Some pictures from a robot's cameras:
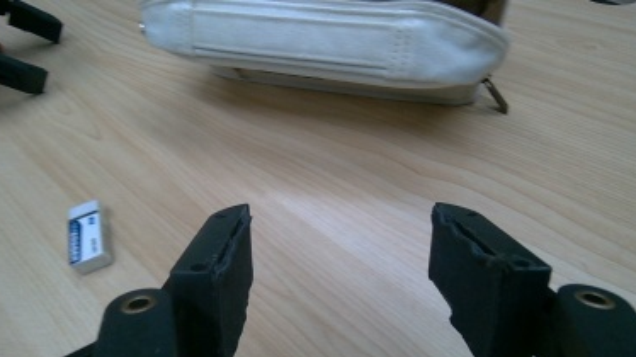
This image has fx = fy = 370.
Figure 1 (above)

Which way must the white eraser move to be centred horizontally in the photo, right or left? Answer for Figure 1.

right

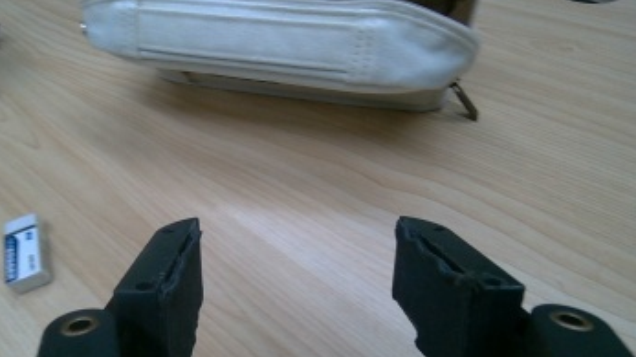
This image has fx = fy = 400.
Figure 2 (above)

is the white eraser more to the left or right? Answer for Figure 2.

left

